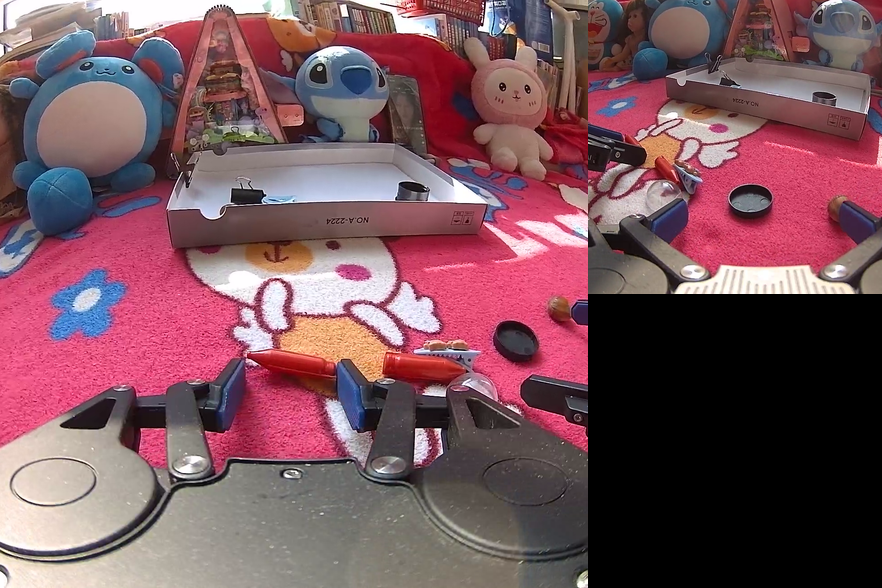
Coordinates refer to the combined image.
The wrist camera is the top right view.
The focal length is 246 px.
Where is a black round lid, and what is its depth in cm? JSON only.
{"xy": [750, 200], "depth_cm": 18.3}
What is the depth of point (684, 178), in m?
0.188
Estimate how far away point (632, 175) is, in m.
0.196
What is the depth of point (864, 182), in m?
0.206
